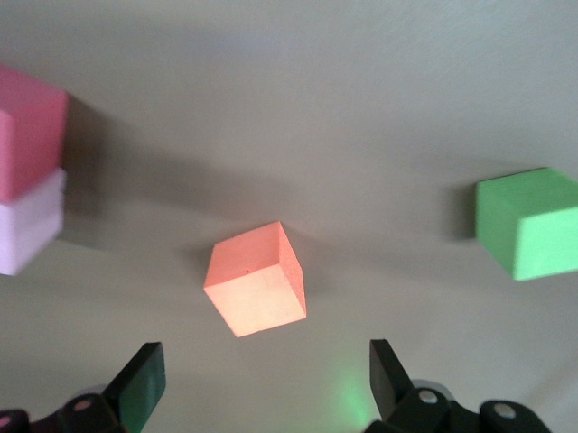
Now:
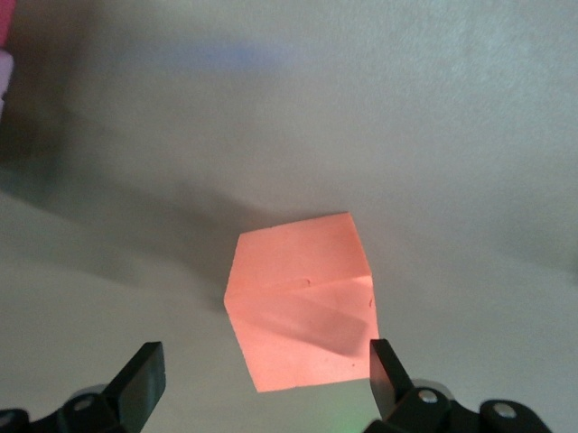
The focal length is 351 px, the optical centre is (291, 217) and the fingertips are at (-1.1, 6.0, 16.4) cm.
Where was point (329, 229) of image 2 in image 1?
[264, 234]
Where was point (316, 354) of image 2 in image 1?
[264, 311]
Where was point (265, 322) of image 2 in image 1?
[230, 297]
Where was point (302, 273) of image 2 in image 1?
[245, 266]
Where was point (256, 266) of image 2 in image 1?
[221, 264]
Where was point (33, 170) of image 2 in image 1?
[84, 226]
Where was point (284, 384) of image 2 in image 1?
[251, 330]
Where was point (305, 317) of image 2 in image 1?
[251, 291]
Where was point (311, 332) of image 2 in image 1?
[257, 299]
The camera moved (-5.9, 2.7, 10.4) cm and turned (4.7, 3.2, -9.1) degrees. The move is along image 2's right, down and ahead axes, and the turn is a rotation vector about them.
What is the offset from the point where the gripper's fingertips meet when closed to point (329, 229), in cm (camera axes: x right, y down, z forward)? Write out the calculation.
In image 1: (264, 234)
Lens distortion: small
With the camera's turn undone = (264, 234) rotated by (-4.7, -3.2, 9.1) degrees = (239, 257)
Shift in x = 239 - 329 = -90 px
Pixels from centre = 239 - 291 = -52 px
Depth = (focal length * move right - pixels from centre * move ahead) / shift = (351 * (-5.9) - (-52) * 10.4) / (-90) = (-2070.9 - (-540.8)) / (-90) = -1530.1 / (-90) = 17.0 cm
Right of the camera = (x - centre x) * depth / focal length = (329 - 291) * 17.0 / 351 = 1.8 cm
Down from the camera = (y - centre y) * depth / focal length = (229 - 217) * 17.0 / 351 = 0.6 cm
Offset = (right, down, depth) - fingertips = (1.8, 0.6, 17.0) - (-1.1, 6.0, 16.4) = (2.9, -5.4, 0.6) cm
Between the fingers? no
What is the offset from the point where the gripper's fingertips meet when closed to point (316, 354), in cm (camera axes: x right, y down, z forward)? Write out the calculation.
In image 1: (264, 311)
Lens distortion: small
With the camera's turn undone = (264, 311) rotated by (-4.7, -3.2, 9.1) degrees = (226, 336)
Shift in x = 226 - 316 = -90 px
Pixels from centre = 226 - 291 = -65 px
Depth = (focal length * move right - pixels from centre * move ahead) / shift = (351 * (-5.9) - (-65) * 10.4) / (-90) = (-2070.9 - (-676)) / (-90) = -1394.9 / (-90) = 15.5 cm
Right of the camera = (x - centre x) * depth / focal length = (316 - 291) * 15.5 / 351 = 1.1 cm
Down from the camera = (y - centre y) * depth / focal length = (354 - 217) * 15.5 / 351 = 6.0 cm
Offset = (right, down, depth) - fingertips = (1.1, 6.0, 15.5) - (-1.1, 6.0, 16.4) = (2.2, 0.0, -0.9) cm
Between the fingers? maybe
